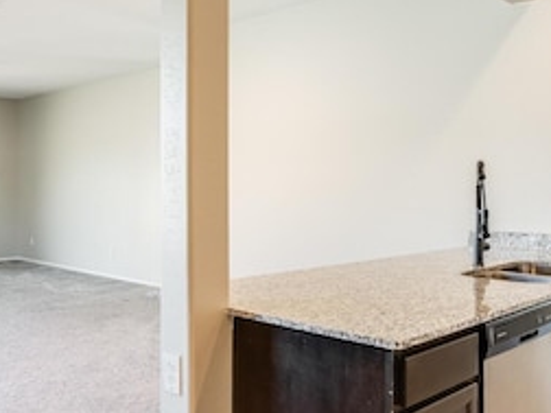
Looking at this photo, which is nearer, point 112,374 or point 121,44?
point 112,374

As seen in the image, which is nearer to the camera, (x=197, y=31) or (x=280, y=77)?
(x=197, y=31)

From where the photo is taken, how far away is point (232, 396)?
2126mm

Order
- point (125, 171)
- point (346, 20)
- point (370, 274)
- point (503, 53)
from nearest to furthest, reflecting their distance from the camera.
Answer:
point (370, 274)
point (503, 53)
point (346, 20)
point (125, 171)

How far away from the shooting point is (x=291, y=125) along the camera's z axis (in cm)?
502

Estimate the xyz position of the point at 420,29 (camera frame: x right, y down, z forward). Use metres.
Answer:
(0.95, -1.17, 4.19)

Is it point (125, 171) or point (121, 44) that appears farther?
point (125, 171)

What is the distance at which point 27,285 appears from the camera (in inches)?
319

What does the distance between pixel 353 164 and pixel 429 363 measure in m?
2.92

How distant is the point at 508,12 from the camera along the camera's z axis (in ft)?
12.5

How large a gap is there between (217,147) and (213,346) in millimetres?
634

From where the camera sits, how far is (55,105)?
383 inches

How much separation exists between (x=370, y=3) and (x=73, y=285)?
5.44 metres

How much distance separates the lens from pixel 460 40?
4.00m

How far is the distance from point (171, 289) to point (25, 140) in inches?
370

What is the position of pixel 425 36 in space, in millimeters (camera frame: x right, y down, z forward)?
(978, -1124, 4165)

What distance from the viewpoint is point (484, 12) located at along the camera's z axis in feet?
12.7

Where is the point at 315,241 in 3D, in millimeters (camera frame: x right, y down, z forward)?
(304, 259, 4899)

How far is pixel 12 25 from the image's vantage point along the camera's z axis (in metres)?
5.66

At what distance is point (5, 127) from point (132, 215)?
3719 millimetres

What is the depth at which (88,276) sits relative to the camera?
349 inches

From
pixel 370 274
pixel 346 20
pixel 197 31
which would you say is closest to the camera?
pixel 197 31

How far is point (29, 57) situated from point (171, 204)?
589 centimetres
